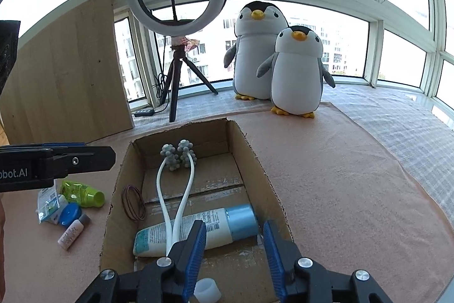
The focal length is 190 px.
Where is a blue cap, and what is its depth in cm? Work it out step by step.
Pixel: (242, 221)
Edges: (228, 225), (255, 217)
Apparent size = √((255 - 228)² + (225 - 217)²) = 28 px
Physical size ≈ 2.9 cm
Depth = focal length · physical size / apparent size = 190 · 2.9 / 28 = 19.7 cm
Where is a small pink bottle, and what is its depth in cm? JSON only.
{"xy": [78, 224], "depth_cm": 22.0}
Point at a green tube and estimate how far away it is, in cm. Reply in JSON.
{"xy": [80, 193], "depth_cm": 26.6}
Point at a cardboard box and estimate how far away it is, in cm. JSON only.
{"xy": [230, 176], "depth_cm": 28.4}
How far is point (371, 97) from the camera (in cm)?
54.3
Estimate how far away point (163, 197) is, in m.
0.265
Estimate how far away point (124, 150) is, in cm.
37.7
